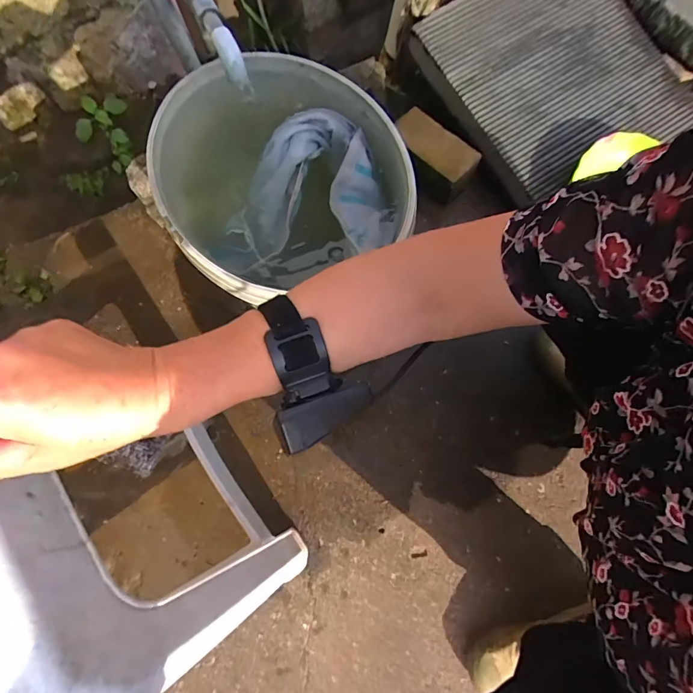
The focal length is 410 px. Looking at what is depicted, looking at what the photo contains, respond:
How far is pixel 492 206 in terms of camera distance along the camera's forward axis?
0.734 meters

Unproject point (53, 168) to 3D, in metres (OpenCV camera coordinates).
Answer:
(-1.027, -0.624, 1.437)

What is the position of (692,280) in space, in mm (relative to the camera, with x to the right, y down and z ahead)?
(151, -29, 179)

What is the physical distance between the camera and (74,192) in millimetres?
1513

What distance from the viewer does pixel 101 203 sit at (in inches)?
61.00

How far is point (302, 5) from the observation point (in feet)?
3.942

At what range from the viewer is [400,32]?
0.824 meters

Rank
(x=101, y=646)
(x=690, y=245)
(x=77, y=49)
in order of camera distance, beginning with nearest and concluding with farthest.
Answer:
(x=690, y=245)
(x=101, y=646)
(x=77, y=49)

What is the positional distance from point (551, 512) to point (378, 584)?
28.8cm

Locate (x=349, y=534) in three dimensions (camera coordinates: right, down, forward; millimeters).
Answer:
(4, 292, 637)

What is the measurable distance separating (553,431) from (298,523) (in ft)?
1.441

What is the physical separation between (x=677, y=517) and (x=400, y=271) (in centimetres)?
20.0

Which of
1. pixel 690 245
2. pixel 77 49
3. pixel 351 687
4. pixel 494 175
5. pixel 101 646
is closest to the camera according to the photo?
pixel 690 245

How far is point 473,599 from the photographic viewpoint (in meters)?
0.604

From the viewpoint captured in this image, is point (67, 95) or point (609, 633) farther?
point (67, 95)

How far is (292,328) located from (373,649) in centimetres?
56.1

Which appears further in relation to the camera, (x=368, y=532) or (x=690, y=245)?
(x=368, y=532)

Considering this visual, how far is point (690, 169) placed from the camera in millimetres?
175

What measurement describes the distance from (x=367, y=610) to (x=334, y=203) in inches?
22.98

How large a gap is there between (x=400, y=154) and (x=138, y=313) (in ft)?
1.717

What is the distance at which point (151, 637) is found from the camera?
275 mm

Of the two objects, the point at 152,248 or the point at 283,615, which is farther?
the point at 152,248

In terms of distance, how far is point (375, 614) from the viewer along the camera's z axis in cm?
60.4
